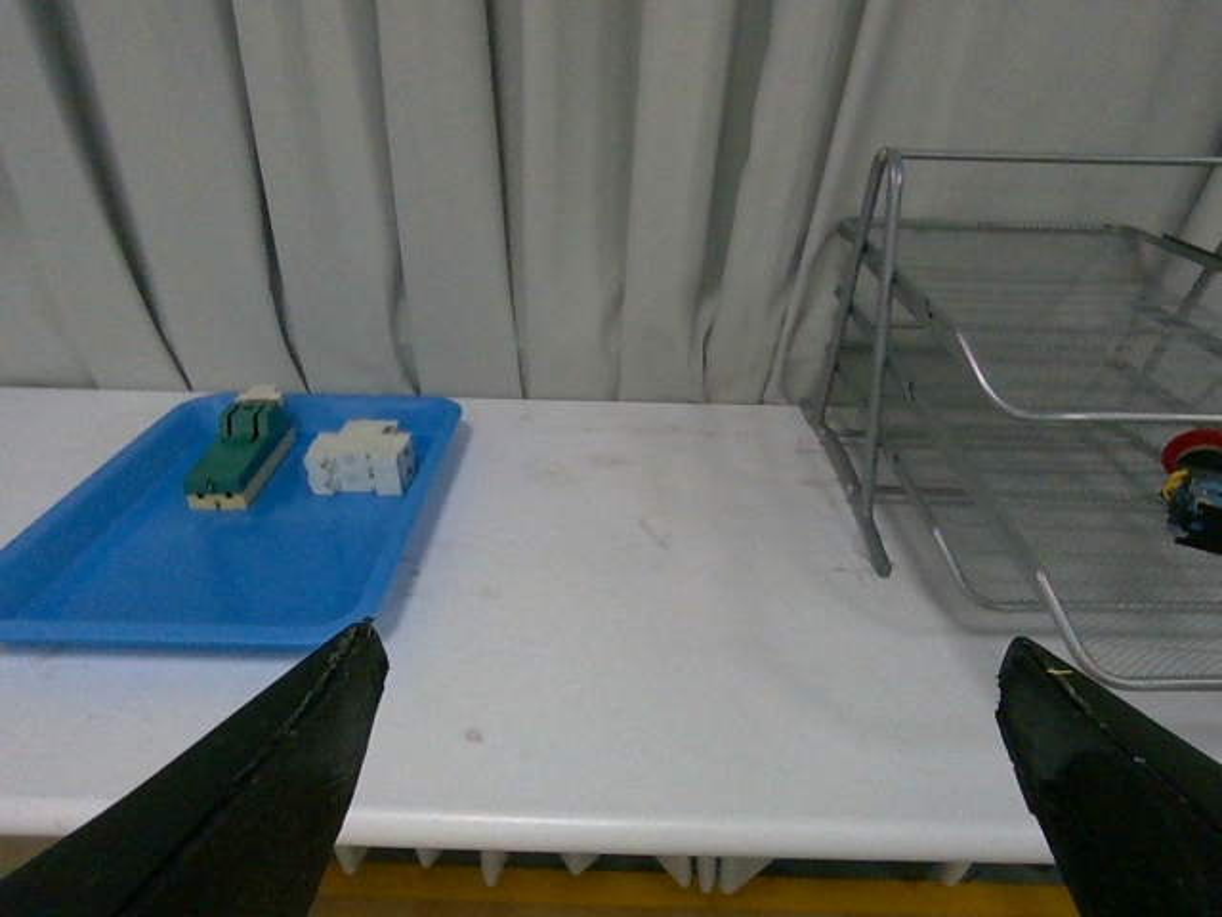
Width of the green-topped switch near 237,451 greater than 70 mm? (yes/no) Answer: no
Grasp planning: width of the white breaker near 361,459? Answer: Close to 85 mm.
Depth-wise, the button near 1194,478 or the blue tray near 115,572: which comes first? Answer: The button is closer.
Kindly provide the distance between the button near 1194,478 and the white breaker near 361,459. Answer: Approximately 549 mm.
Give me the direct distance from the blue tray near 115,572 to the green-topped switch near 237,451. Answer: I get 129 mm.
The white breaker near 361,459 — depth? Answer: It's roughly 601 mm from the lens.
